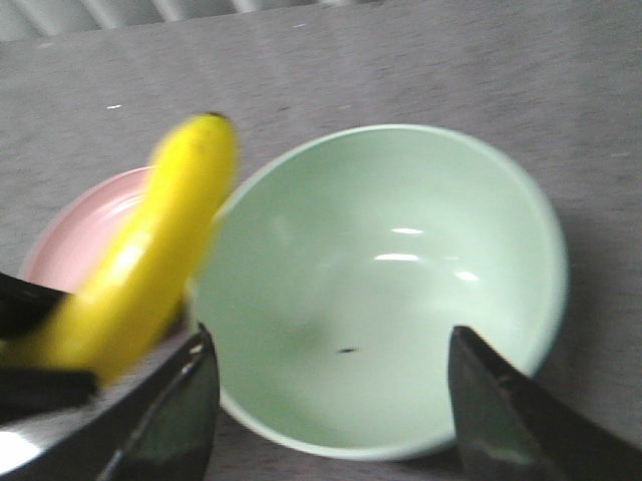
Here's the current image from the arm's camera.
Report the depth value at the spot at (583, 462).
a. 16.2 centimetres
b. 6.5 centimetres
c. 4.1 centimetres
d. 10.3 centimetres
b. 6.5 centimetres
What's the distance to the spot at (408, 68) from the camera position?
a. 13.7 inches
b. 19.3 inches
b. 19.3 inches
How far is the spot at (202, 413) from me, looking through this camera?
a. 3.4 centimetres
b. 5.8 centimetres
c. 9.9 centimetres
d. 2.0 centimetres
c. 9.9 centimetres
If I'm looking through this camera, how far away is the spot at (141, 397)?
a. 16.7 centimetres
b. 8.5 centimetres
b. 8.5 centimetres
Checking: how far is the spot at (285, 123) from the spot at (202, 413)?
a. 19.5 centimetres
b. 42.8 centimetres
b. 42.8 centimetres
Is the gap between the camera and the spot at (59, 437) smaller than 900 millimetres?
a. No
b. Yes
b. Yes
